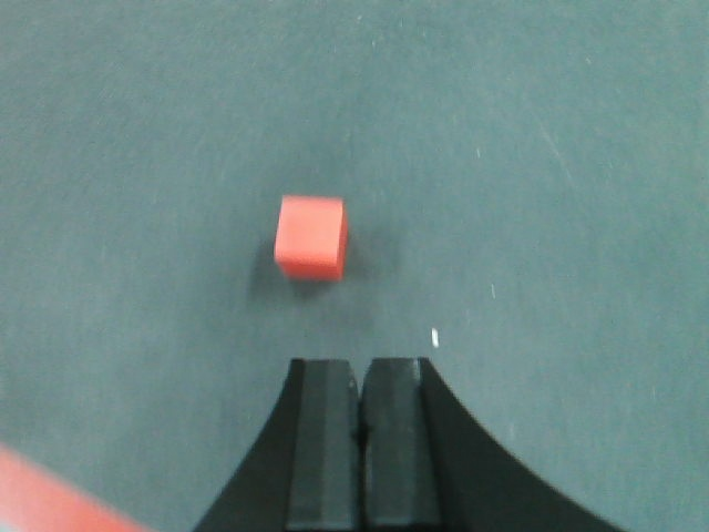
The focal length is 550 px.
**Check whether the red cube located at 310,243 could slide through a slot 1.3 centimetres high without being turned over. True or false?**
False.

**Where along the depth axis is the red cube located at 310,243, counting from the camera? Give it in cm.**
The red cube located at 310,243 sits about 30.3 centimetres away.

